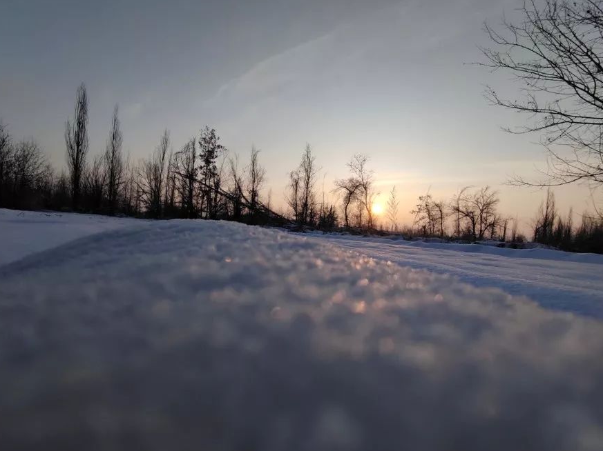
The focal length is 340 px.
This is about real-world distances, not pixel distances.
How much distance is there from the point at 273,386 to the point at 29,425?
176mm

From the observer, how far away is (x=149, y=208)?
16800 millimetres

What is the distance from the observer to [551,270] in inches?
45.5

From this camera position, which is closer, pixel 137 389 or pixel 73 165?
pixel 137 389

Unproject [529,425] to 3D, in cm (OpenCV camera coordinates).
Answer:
(16, 14, 23)

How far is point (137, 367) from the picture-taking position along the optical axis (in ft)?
0.98

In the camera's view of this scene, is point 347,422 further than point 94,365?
No

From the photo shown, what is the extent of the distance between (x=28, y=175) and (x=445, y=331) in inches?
1016

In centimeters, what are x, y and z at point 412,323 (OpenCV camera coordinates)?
(12, 11, 37)

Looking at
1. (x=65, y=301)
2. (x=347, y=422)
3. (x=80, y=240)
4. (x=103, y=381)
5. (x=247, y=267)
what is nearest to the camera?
(x=347, y=422)

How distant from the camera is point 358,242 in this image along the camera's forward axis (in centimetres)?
227

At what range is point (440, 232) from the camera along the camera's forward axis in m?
20.6

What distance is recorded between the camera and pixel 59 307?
16.1 inches

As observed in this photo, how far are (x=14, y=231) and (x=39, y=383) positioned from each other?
3.10 feet

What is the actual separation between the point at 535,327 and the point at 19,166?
84.5 feet

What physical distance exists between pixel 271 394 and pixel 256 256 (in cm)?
35

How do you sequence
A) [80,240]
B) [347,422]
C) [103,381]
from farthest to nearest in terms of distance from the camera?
1. [80,240]
2. [103,381]
3. [347,422]

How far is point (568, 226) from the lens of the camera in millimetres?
16105

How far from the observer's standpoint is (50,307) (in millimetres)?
412

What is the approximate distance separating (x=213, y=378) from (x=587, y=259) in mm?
3086

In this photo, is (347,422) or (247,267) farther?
(247,267)

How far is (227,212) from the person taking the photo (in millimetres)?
9847

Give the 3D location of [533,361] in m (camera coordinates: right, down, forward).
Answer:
(0.21, 0.13, 0.30)
